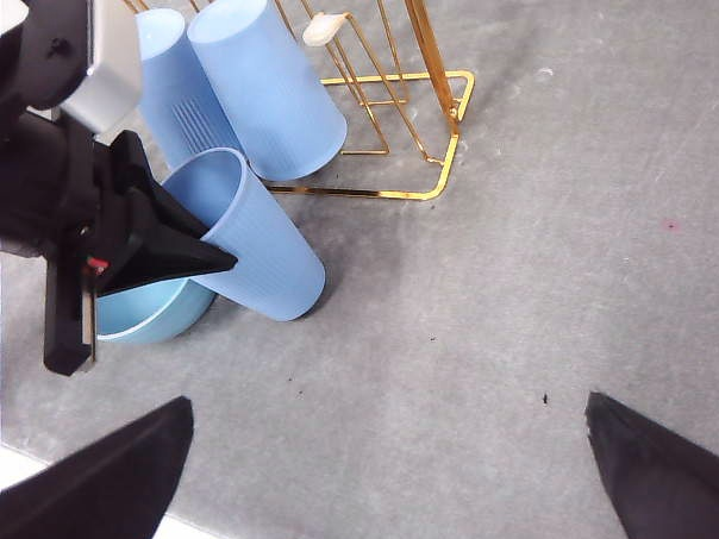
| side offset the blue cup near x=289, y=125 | Left by 3 in. |
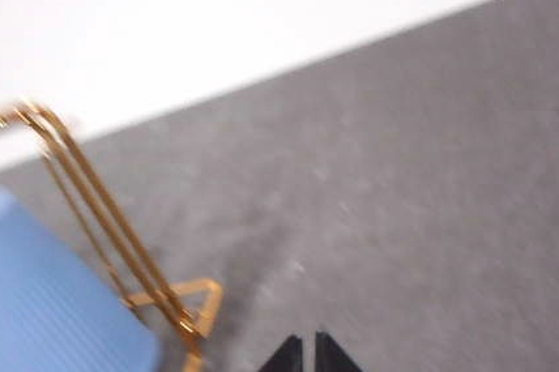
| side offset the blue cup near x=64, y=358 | Left by 4 in. |
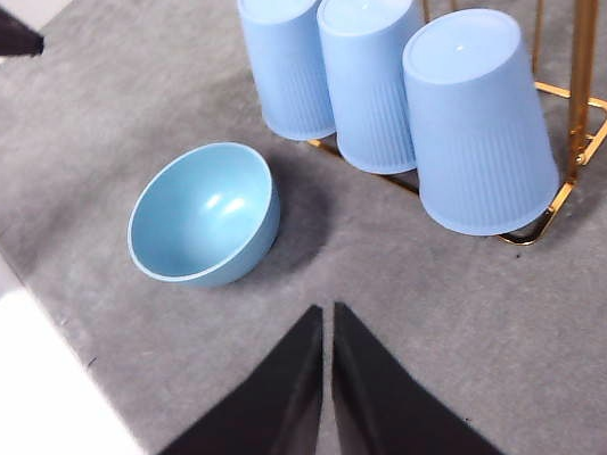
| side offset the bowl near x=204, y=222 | Left by 4 in. |
